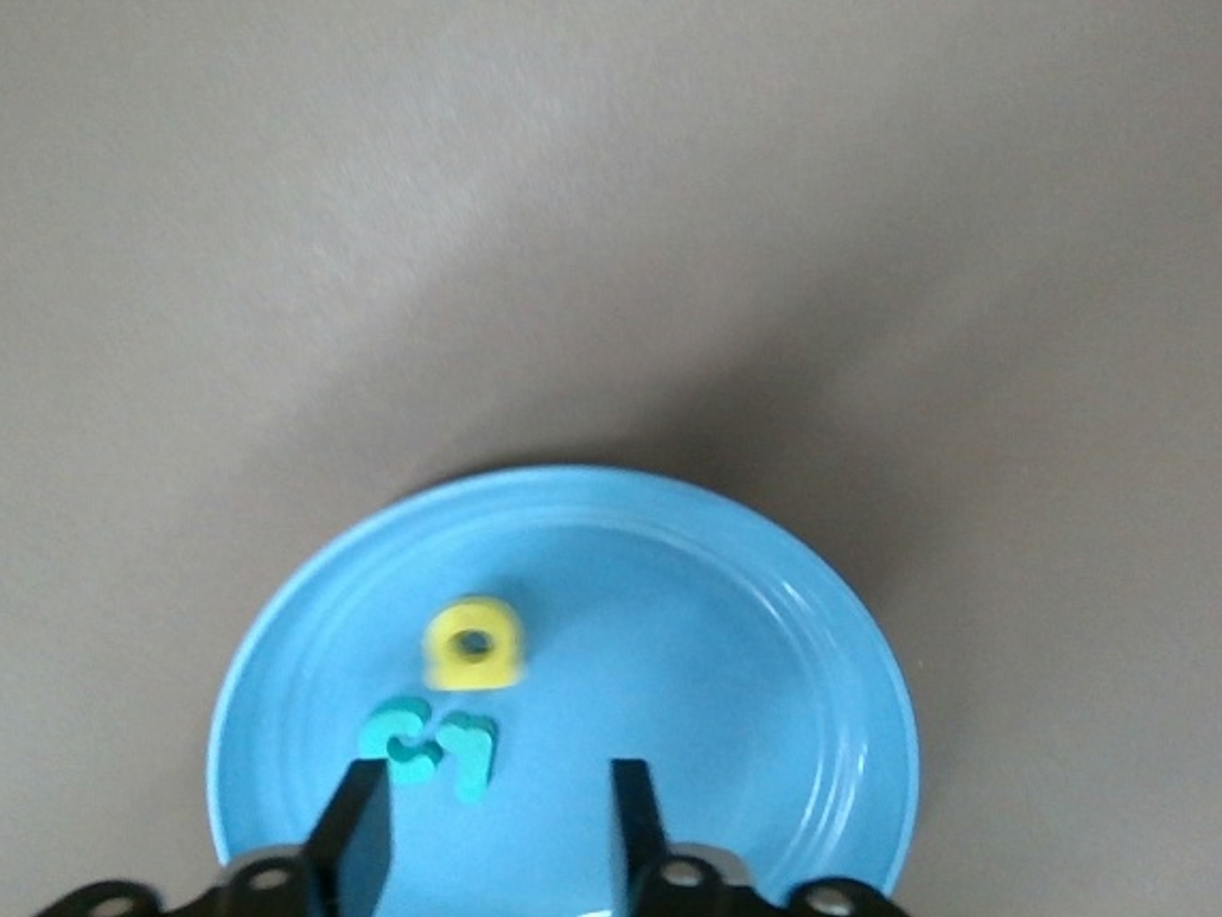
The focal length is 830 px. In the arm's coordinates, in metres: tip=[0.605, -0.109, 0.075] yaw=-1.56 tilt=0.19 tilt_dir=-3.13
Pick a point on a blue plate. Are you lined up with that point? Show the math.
Blue plate: at (701, 650)
Spot straight below the gripper: (511, 647)
Error right in the image ≈ 0.055 m
Error up in the image ≈ -0.007 m
Image right, in the arm's axes = (cos(yaw), sin(yaw)) = (cos(-1.56), sin(-1.56)) = (0.011, -1.000)
Image up, in the arm's axes = (-sin(yaw), cos(yaw)) = (1.000, 0.011)
Move = error right × image right + error up × image up = 0.055 × (0.011, -1.000) + (-0.007) × (1.000, 0.011) = (-0.006, -0.055) m
Goal = tip + move = (0.605, -0.109) + (-0.006, -0.055) = (0.599, -0.164) m
Distance to move = √((-0.006)² + (-0.055)²) = 0.055 m
Lined up (within 0.02 m)? 0.055 ≥ 0.02, so no
